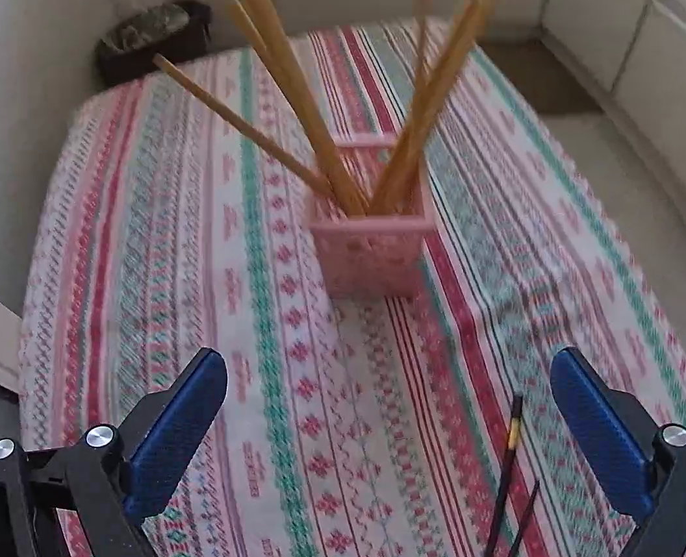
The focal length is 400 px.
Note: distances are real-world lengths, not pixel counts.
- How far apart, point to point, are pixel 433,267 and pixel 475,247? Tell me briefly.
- The distance is about 1.6 in.
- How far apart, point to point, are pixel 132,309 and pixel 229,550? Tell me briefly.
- The distance is about 8.0 in.
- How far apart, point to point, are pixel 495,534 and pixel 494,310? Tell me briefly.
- The distance is about 6.5 in.
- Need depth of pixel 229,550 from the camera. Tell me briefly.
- The depth is 8.6 in.
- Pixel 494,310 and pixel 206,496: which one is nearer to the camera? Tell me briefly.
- That would be pixel 206,496.
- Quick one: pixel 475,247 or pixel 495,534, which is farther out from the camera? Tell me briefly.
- Pixel 475,247 is the farther one.
